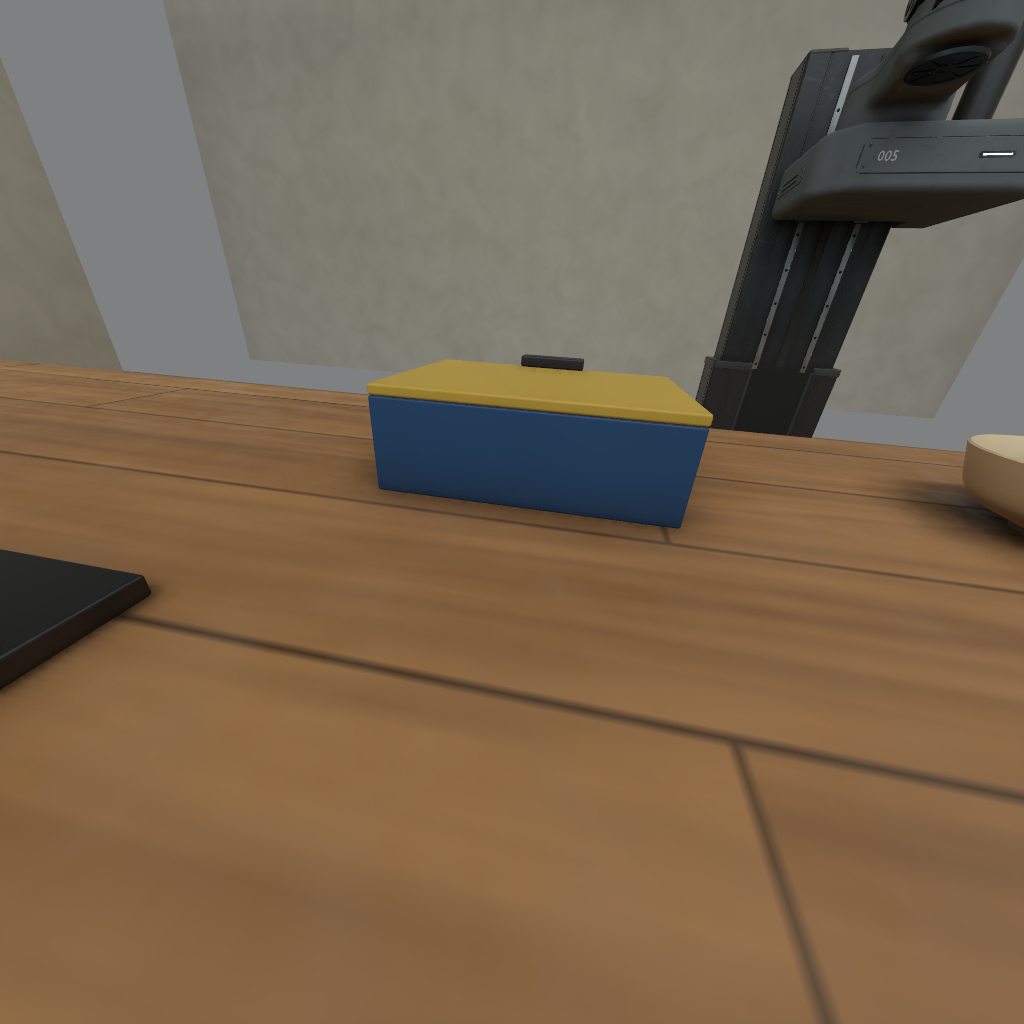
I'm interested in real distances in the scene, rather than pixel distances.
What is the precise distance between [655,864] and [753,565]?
0.576 ft

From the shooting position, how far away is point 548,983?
0.081m

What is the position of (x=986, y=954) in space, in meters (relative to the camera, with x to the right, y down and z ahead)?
(0.109, 0.102, 0.089)

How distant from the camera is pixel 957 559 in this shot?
246 mm

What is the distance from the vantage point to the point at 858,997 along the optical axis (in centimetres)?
8.2

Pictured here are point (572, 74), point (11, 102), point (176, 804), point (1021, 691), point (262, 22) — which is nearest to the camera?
point (176, 804)

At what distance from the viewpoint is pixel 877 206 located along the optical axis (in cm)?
63.8

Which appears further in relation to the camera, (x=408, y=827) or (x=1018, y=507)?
(x=1018, y=507)

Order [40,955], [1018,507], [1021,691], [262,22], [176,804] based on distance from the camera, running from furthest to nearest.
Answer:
[262,22] > [1018,507] > [1021,691] > [176,804] > [40,955]

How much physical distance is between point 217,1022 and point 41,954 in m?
0.043

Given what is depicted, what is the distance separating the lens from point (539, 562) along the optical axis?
0.716 ft

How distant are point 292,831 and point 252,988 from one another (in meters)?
0.027

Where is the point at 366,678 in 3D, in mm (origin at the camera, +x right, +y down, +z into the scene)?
(-55, 63, 145)

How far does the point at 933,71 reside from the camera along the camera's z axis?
47.5 cm

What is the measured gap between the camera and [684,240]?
465.5 cm

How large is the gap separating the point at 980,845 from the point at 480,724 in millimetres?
145

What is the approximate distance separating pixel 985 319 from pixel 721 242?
3.156m

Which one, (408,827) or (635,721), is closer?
(408,827)

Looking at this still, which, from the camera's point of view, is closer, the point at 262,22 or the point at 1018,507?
the point at 1018,507

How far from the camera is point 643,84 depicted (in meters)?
4.131

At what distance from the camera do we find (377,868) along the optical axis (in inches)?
3.79

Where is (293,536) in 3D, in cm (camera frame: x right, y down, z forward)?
(-13.0, 1.5, 22.8)

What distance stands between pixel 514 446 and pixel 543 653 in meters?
0.141
